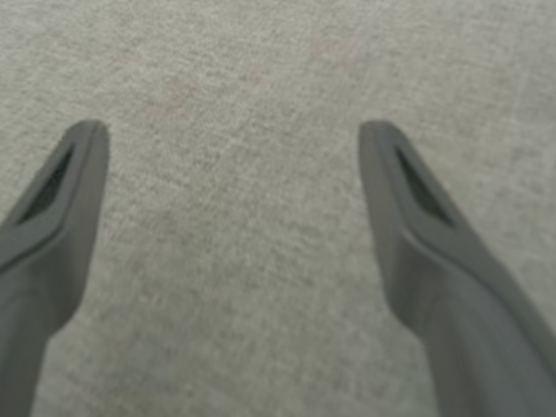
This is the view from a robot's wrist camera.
checking depth order, the surface at column 128, row 220 or the surface at column 306, row 97 nearer the camera?
the surface at column 128, row 220

Distance of the surface at column 182, row 354 from the lens (cm)?
roughly 9.8cm

What's the distance from my viewpoint to the surface at column 35, row 205 (cm)?
roughly 8.9cm

